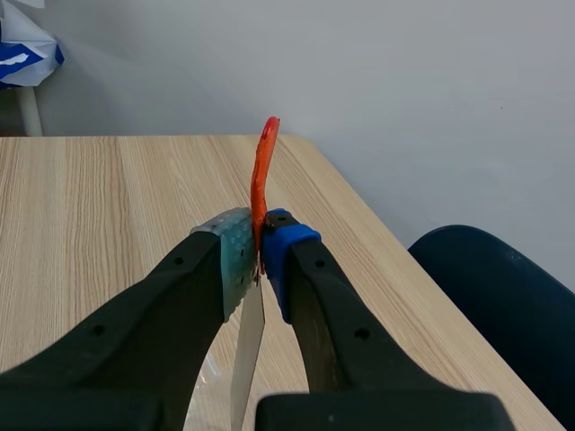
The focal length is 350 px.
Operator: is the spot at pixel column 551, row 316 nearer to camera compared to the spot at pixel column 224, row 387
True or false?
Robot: false
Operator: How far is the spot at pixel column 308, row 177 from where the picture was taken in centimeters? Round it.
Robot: 67 centimetres
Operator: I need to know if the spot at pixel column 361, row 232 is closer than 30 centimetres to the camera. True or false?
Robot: false
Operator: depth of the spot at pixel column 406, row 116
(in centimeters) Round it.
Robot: 72 centimetres
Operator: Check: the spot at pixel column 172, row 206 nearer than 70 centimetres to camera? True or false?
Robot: true
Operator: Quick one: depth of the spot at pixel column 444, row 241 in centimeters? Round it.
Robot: 55 centimetres
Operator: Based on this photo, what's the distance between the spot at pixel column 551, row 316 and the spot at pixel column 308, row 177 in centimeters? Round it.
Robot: 43 centimetres
